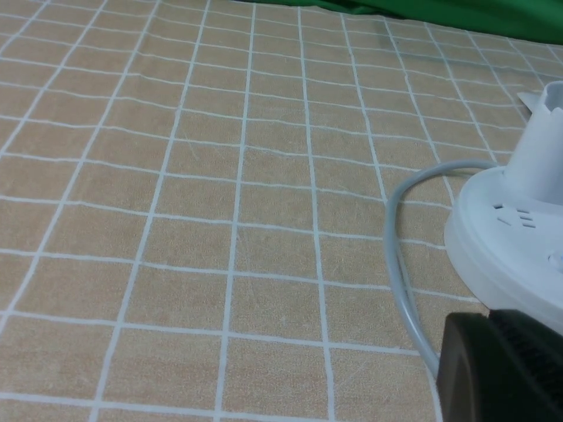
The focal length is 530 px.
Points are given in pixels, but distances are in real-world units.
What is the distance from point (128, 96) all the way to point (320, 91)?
160mm

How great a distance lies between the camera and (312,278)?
0.289 metres

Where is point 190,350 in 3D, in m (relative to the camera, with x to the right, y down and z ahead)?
(-0.042, 0.065, 0.244)

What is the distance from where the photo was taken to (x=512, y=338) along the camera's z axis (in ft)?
0.335

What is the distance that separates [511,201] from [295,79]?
22.8cm

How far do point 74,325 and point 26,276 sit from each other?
4.1 centimetres

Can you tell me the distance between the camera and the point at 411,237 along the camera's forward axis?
32.5cm

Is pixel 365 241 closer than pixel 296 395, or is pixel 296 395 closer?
pixel 296 395

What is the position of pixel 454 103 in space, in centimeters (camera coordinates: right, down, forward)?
(15.6, -9.7, 47.8)

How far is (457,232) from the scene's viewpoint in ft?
1.012

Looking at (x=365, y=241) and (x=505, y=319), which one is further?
(x=365, y=241)

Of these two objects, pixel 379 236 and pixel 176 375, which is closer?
pixel 176 375

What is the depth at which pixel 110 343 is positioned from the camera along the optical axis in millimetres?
242

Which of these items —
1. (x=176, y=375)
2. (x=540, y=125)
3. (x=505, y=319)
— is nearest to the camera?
(x=505, y=319)

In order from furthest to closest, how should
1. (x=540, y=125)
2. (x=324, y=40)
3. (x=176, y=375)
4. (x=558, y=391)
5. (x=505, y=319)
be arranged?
(x=324, y=40)
(x=540, y=125)
(x=176, y=375)
(x=505, y=319)
(x=558, y=391)

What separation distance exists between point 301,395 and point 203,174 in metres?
0.164

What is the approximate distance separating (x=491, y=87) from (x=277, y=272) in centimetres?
34.4

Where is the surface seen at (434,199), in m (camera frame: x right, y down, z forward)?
(0.104, -0.008, 0.359)

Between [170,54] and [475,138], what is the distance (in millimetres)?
271

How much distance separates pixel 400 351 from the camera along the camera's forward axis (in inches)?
10.23

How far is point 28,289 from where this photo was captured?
259 millimetres

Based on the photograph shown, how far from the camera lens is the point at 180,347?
9.65 inches

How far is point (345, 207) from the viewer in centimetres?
33.9
